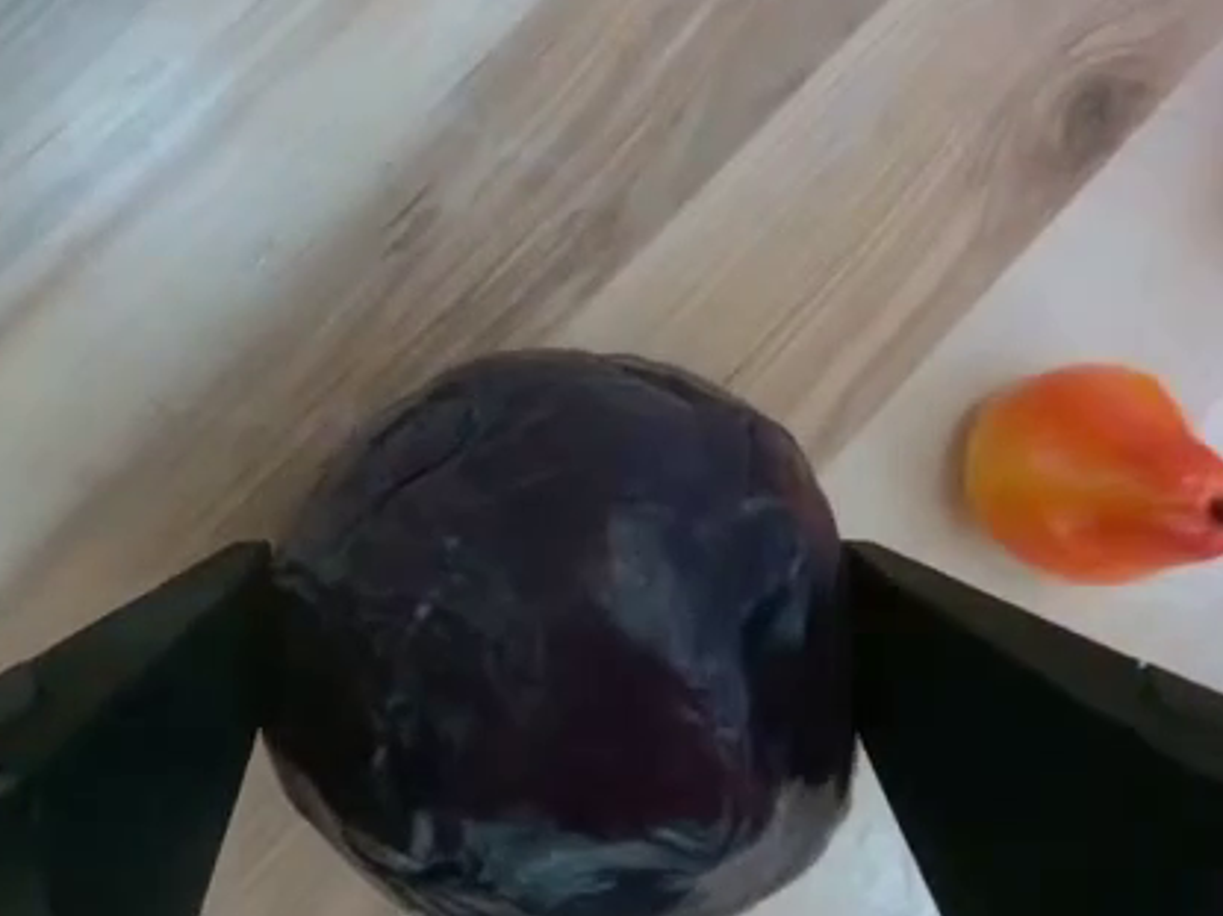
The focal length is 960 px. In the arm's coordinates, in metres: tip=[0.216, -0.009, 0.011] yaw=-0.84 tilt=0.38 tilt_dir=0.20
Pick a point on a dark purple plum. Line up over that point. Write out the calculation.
Dark purple plum: pixel (558, 637)
Going straight down, the gripper lands at: (568, 586)
Error right in the image ≈ -0.008 m
Error up in the image ≈ 0.000 m
Image right, in the arm's axes = (cos(yaw), sin(yaw)) = (cos(-0.84), sin(-0.84)) = (0.667, -0.745)
Image up, in the arm's axes = (-sin(yaw), cos(yaw)) = (0.745, 0.667)
Move = error right × image right + error up × image up = -0.008 × (0.667, -0.745) + 0.000 × (0.745, 0.667) = (-0.005, 0.006) m
New position = tip + move = (0.216, -0.009) + (-0.005, 0.006) = (0.211, -0.003) m
Length of the move = √((-0.005)² + 0.006²) = 0.008 m
Lined up to begin with (within 0.02 m)? 0.008 < 0.02, so yes
